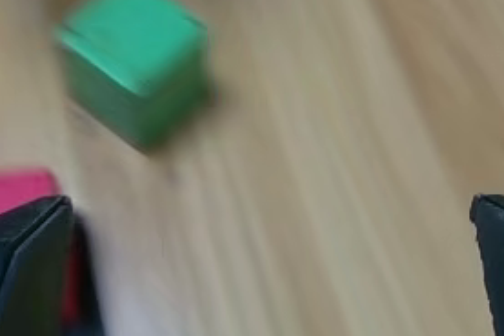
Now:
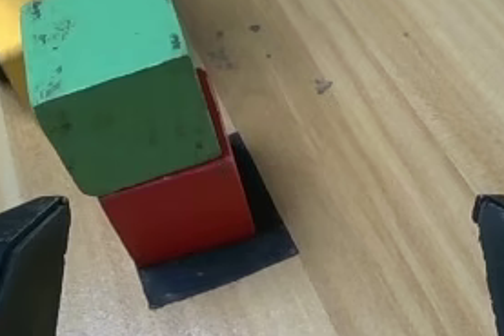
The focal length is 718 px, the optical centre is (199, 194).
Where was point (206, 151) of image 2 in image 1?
hidden
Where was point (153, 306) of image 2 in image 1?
out of view
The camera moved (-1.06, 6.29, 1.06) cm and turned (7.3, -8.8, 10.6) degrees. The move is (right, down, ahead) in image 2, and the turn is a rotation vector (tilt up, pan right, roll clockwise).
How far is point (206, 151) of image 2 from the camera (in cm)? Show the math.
Same point in image 1: hidden, so can't triangulate
Depth: about 19.6 cm
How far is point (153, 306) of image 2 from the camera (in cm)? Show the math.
Same point in image 1: out of view, so can't triangulate
Depth: about 22.0 cm
